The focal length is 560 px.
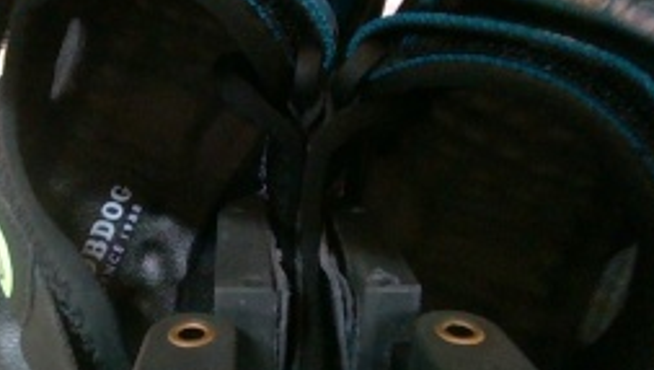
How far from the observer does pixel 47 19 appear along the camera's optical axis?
0.308 feet

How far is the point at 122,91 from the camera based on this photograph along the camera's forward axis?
11.1cm

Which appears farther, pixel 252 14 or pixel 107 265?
pixel 107 265

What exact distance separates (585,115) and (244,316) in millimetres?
58

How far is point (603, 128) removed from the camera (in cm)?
9.0

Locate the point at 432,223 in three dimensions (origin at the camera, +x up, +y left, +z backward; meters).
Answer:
(-0.007, -0.019, -0.107)

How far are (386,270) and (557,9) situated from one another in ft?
0.149

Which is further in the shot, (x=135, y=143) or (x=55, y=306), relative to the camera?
(x=135, y=143)

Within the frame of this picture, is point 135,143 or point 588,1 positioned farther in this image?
point 135,143

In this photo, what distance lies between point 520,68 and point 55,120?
0.085m

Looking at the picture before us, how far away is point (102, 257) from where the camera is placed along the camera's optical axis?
0.347 ft

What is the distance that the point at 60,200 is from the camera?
105mm

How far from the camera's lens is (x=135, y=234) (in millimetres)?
111

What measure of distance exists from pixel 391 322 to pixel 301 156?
0.099 ft

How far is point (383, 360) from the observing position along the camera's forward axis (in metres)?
0.078

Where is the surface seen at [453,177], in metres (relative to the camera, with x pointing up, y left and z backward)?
(0.001, -0.022, -0.104)

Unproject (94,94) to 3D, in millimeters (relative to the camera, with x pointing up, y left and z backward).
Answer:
(19, 48, -110)

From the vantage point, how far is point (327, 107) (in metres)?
0.092

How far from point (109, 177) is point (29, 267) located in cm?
3.0

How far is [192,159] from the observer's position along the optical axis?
0.115 m

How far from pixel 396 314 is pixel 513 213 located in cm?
3.7
